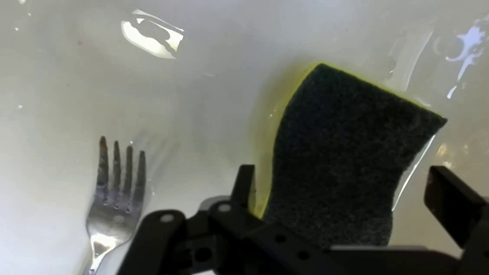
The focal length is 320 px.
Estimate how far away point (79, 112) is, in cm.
16.8
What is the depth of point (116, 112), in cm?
16.9
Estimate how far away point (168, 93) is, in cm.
16.8
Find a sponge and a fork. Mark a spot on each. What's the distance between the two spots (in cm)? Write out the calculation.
Sponge: at (353, 134), depth: about 17.1 cm
Fork: at (116, 207), depth: about 17.8 cm
Gap across the image: about 13.7 cm
Depth gap = 17.8 - 17.1 = 0.7 cm
Straight-line distance = sqrt(gap across the image^2 + depth gap^2) = sqrt(13.7^2 + 0.7^2) = 13.7 cm
